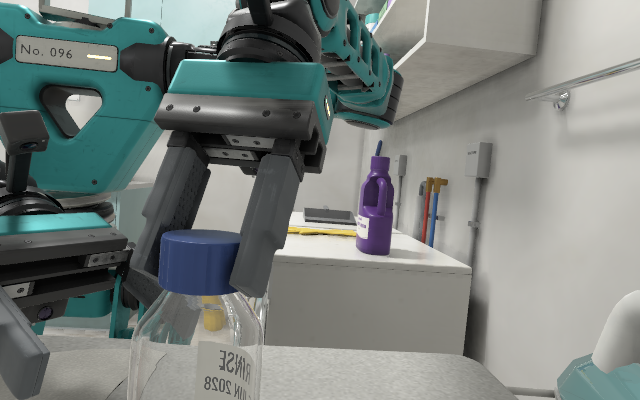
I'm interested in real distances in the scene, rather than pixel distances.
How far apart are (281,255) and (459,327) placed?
0.53 meters

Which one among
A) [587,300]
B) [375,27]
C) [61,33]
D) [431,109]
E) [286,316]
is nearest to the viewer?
[61,33]

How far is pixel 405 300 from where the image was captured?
1.09m

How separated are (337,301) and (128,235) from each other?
1940 millimetres

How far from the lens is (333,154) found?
3.06 metres

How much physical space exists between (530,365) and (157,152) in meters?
2.72

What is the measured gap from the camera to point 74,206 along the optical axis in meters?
0.71

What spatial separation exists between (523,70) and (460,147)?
37.0 centimetres

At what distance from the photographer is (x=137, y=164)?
75.2cm

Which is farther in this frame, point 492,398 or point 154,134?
point 154,134

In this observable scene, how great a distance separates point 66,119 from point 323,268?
0.66 metres

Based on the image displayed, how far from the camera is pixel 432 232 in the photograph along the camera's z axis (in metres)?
1.46

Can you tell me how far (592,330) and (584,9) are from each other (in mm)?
639

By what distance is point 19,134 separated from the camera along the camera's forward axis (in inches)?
10.67

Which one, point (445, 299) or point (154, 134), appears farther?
point (445, 299)

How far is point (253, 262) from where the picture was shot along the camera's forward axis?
198mm

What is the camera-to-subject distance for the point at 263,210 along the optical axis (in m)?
0.21

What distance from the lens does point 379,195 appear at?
114.9 centimetres

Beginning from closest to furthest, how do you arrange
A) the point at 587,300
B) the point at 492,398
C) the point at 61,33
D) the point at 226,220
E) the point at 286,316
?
the point at 492,398 → the point at 61,33 → the point at 587,300 → the point at 286,316 → the point at 226,220

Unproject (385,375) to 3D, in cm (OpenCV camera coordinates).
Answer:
(6.2, 16.7, 38.4)

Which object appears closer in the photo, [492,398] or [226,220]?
[492,398]

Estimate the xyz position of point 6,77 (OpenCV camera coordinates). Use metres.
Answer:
(-0.503, -0.197, 0.647)

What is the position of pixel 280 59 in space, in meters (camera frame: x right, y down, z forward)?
(-0.024, -0.085, 0.243)
